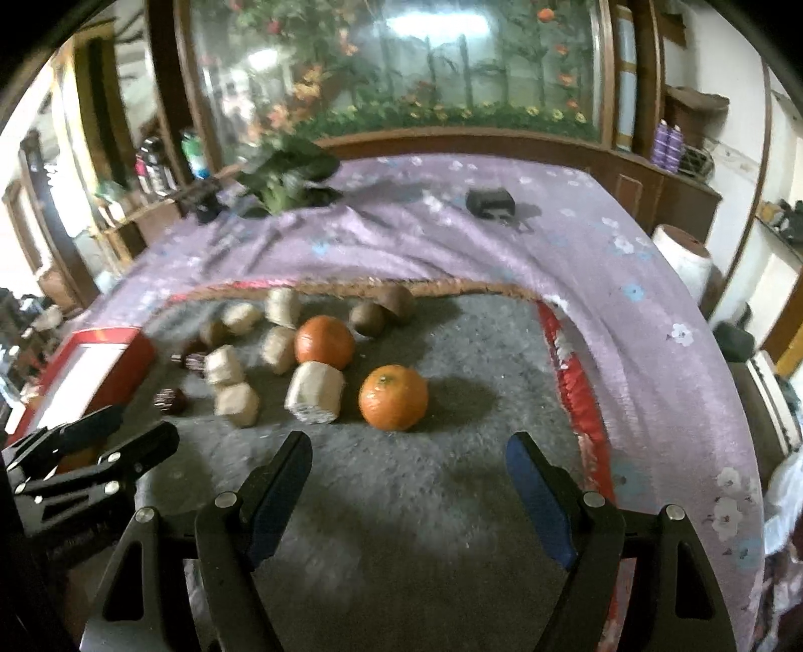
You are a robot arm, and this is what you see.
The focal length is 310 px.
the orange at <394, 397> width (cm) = 3.3
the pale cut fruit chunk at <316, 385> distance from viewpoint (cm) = 15.0
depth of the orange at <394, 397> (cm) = 13.9
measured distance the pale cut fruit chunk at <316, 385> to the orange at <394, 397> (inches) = 1.6
